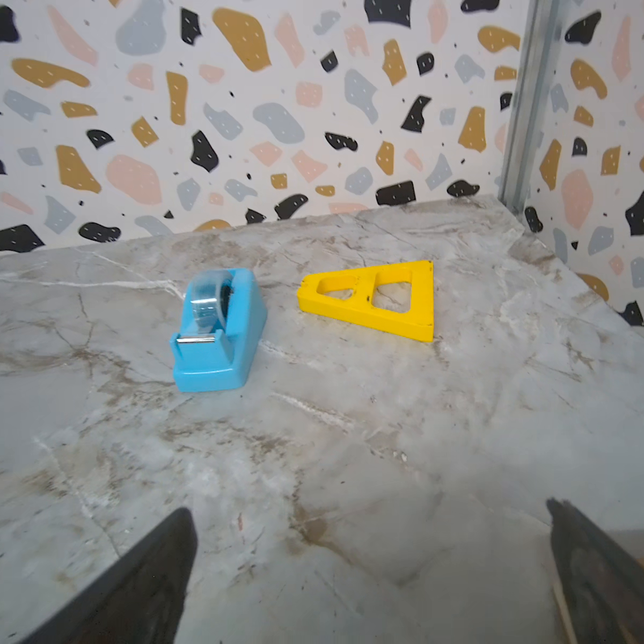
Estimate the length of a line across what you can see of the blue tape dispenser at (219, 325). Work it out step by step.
Physical size: about 9.9 cm
Edge pixels: (198, 391), (238, 268)
Size in pixels = sqrt((238 - 198)^2 + (391 - 268)^2) = 129 px
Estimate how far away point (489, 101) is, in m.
0.465
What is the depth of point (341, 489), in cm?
21.2
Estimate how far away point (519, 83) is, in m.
0.455
